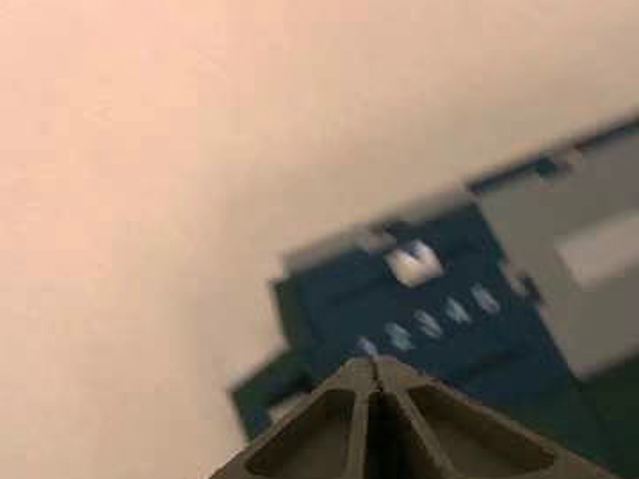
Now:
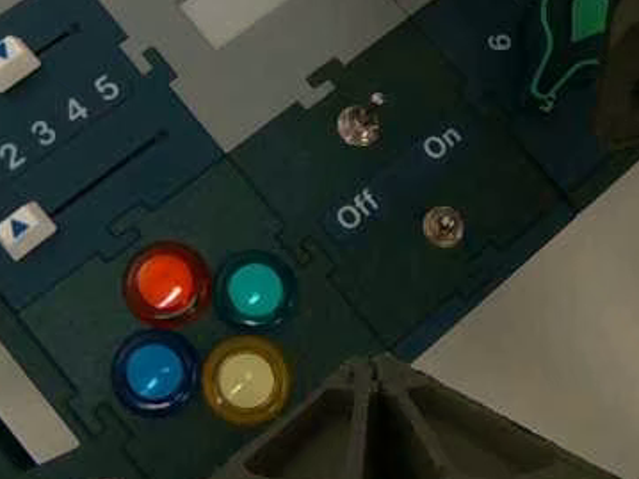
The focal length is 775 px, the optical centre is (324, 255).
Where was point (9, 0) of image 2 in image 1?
[423, 214]
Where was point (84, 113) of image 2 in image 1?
[466, 318]
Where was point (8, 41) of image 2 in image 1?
[422, 249]
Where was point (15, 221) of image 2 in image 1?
hidden
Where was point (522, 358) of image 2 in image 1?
out of view
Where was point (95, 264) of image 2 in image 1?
hidden
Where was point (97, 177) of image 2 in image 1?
[464, 372]
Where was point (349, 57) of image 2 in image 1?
out of view
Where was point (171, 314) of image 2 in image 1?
out of view
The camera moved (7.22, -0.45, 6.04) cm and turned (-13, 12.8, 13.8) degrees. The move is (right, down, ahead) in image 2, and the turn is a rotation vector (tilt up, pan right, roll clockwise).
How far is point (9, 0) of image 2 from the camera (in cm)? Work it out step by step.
Match in image 1: (423, 214)
Lens distortion: small
With the camera's turn undone = (423, 214) rotated by (13, -12.8, -13.8) degrees = (215, 31)
Disparity in x = 215 - 9 = 206 px
Pixels from centre = 215 - 324 = -109 px
Depth = (focal length * move right - pixels from centre * move ahead) / disparity = (775 * 7.22 - (-109) * 6.04) / 206 = (5595.5 - (-658.36)) / 206 = 6253.86 / 206 = 30.4 cm
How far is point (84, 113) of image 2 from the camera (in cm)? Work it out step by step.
Match in image 1: (466, 318)
Lens distortion: small
With the camera's turn undone = (466, 318) rotated by (13, -12.8, -13.8) degrees = (282, 128)
Disparity in x = 282 - 84 = 198 px
Pixels from centre = 282 - 324 = -42 px
Depth = (focal length * move right - pixels from centre * move ahead) / disparity = (775 * 7.22 - (-42) * 6.04) / 198 = (5595.5 - (-253.68)) / 198 = 5849.18 / 198 = 29.5 cm
